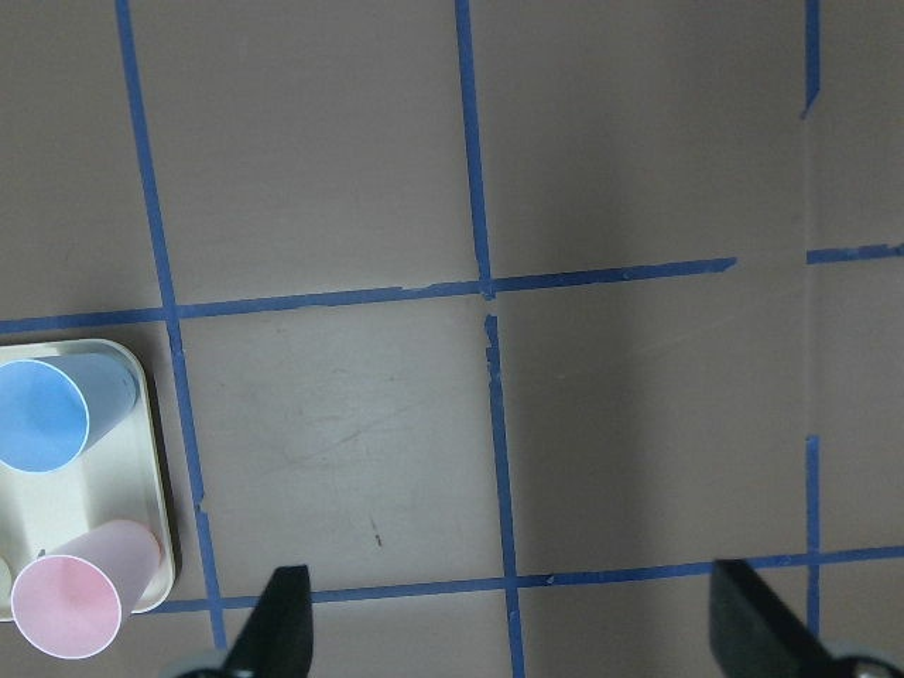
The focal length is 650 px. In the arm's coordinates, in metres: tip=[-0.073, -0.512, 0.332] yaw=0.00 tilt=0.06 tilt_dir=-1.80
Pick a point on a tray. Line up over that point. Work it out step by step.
Tray: at (115, 480)
Where the gripper would land: (478, 345)
Error right in the image ≈ -0.283 m
Error up in the image ≈ -0.104 m
Image right, in the arm's axes = (cos(yaw), sin(yaw)) = (cos(0.00), sin(0.00)) = (1.000, 0.000)
Image up, in the arm's axes = (-sin(yaw), cos(yaw)) = (0.000, 1.000)
Move = error right × image right + error up × image up = -0.283 × (1.000, 0.000) + (-0.104) × (0.000, 1.000) = (-0.283, -0.104) m
Target = tip + move = (-0.073, -0.512) + (-0.283, -0.104) = (-0.356, -0.616) m
Distance to move = √((-0.283)² + (-0.104)²) = 0.302 m
Lined up to begin with (within 0.02 m)? 0.302 ≥ 0.02, so no
